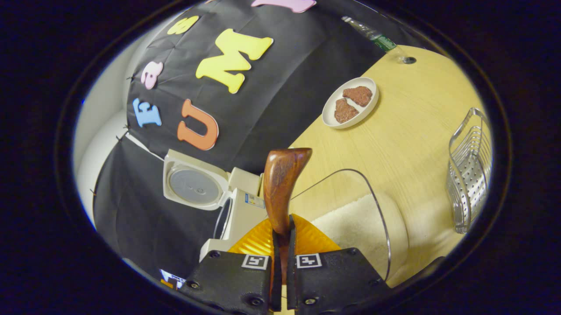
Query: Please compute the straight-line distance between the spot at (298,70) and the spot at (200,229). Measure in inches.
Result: 52.5 inches
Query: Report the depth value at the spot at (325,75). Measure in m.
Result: 0.443 meters
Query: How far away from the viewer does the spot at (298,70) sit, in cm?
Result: 44.4 centimeters
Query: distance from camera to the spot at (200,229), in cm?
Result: 86.2 centimeters
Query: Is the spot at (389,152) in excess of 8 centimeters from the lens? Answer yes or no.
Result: yes
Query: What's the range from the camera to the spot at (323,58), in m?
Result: 0.388 meters
